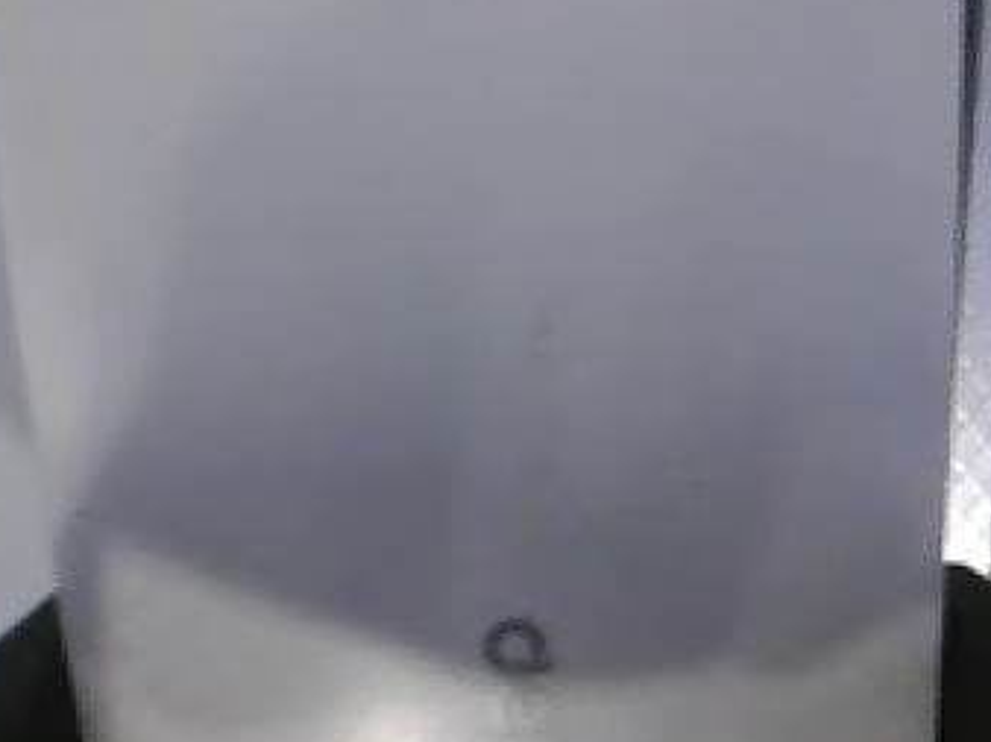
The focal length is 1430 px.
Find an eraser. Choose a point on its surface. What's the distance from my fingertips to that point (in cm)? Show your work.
Where the fingertips would meet: pixel (514, 653), depth ≈ 12.1 cm
Eraser: pixel (464, 230), depth ≈ 8.8 cm
Ahead = object depth - fingertip depth = 8.8 - 12.1 = -3.3 cm
Right of the fingertips ≈ -0.3 cm
Down from the fingertips ≈ -3.3 cm
Total distance = √(ahead² + right² + down²) = √((-3.3)² + (-0.3)² + (-3.3)²) = 4.7 cm
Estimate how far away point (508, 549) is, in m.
0.094
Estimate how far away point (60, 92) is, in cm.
8.6
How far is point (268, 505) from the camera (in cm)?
9.3
